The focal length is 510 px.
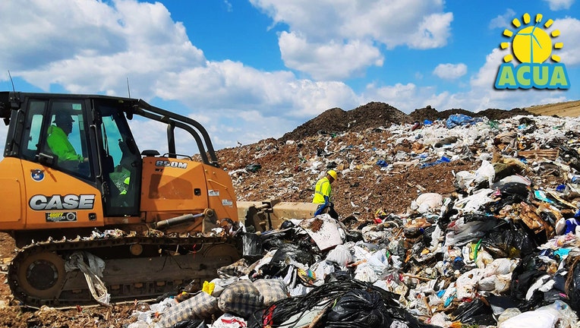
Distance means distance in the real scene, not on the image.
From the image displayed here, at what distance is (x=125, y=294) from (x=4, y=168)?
6.73 feet

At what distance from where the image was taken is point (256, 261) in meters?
6.87

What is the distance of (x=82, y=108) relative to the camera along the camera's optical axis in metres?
6.23

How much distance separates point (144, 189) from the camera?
260 inches

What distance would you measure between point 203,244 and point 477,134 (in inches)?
460

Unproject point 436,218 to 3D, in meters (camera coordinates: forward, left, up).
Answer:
(7.98, -2.29, -0.85)

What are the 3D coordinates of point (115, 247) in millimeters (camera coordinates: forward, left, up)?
(6449, 2195, -1057)

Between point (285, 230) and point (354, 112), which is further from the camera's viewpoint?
point (354, 112)

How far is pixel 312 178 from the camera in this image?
1627 centimetres

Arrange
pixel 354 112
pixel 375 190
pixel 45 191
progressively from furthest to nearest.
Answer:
pixel 354 112 → pixel 375 190 → pixel 45 191

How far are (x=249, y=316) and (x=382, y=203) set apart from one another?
754cm

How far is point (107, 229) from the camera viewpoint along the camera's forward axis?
20.9 ft

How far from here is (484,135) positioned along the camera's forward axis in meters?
15.6

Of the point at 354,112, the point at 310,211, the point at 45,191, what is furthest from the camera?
the point at 354,112

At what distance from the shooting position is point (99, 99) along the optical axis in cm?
633

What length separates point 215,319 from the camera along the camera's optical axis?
5309 millimetres

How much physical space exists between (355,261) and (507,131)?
10576 mm

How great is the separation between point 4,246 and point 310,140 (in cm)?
1325

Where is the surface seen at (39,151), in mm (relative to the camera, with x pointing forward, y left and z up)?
(6055, 2958, 148)

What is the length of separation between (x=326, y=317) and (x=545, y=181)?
21.6 ft

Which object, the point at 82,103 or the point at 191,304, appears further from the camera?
the point at 82,103

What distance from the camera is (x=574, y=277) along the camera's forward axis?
4.61 meters

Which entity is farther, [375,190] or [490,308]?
[375,190]
